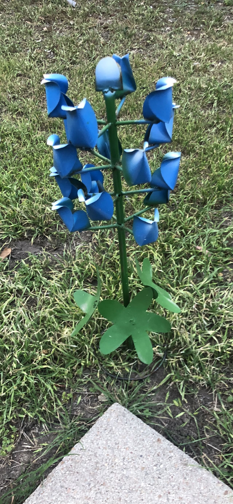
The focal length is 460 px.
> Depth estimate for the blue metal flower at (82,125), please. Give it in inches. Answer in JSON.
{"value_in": 33.1}
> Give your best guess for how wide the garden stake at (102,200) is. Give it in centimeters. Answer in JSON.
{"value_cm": 26.4}
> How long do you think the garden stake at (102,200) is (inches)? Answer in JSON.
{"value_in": 27.0}
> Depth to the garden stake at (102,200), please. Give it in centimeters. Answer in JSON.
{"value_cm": 97.3}
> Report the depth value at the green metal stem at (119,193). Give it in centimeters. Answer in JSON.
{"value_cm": 106.7}
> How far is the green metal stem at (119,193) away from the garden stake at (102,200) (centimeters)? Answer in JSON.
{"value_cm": 10.5}
